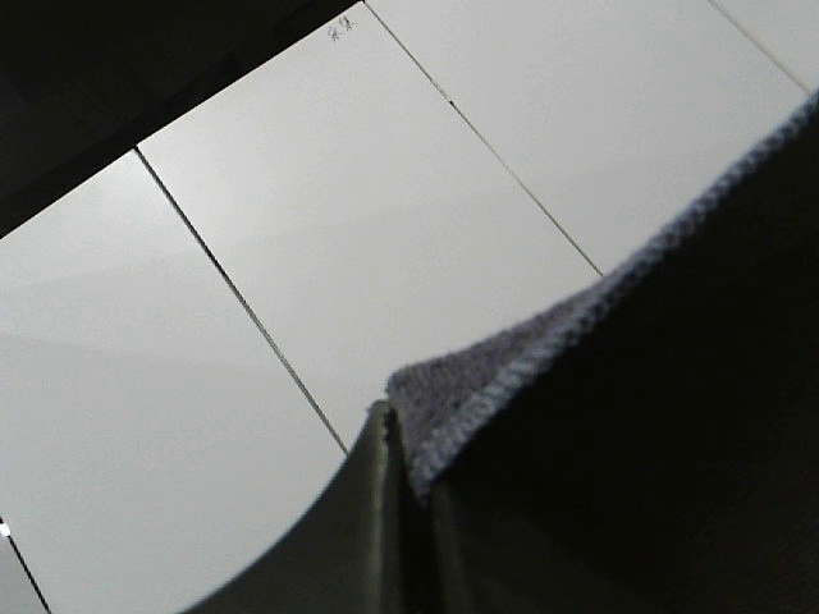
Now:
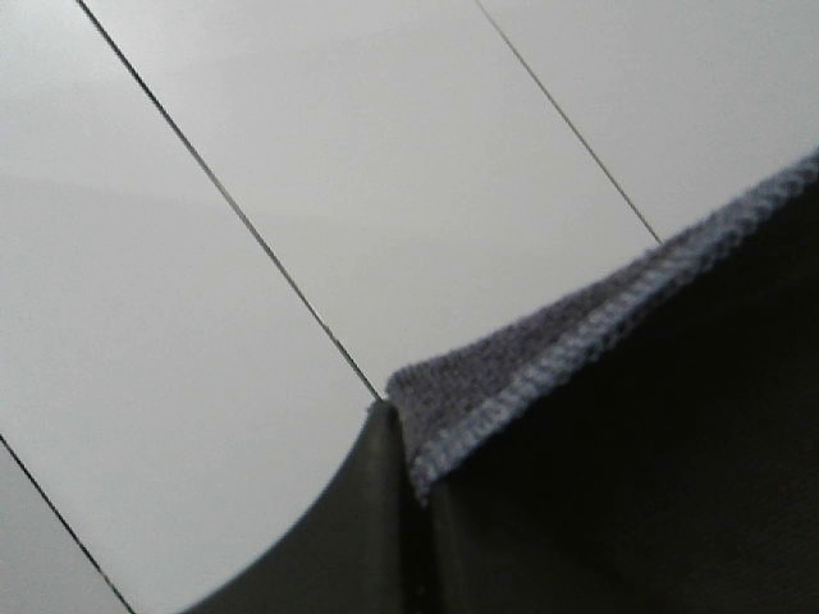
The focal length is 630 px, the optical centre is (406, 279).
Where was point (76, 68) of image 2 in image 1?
[152, 240]
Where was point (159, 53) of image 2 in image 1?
[226, 226]
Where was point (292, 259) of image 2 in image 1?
[338, 414]
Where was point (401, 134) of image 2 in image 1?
[443, 295]
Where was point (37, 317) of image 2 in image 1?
[93, 473]
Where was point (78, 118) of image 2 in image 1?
[150, 284]
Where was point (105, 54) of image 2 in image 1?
[179, 228]
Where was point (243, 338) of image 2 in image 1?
[288, 496]
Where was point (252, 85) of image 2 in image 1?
[308, 252]
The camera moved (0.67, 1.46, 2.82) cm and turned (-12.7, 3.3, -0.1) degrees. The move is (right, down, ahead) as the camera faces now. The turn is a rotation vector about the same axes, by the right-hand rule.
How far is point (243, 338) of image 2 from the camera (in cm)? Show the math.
Match in image 1: (288, 496)
Lens distortion: small
Corrected for the turn = (288, 496) rotated by (12.7, -3.3, 0.1) degrees = (256, 350)
Parallax in x = 256 - 243 = 13 px
Pixels from centre = 256 - 406 = -150 px
Depth = (focal length * move right - pixels from centre * move ahead) / parallax = (630 * 0.67 - (-150) * 2.82) / 13 = (422.1 - (-423)) / 13 = 845.1 / 13 = 65.0 cm
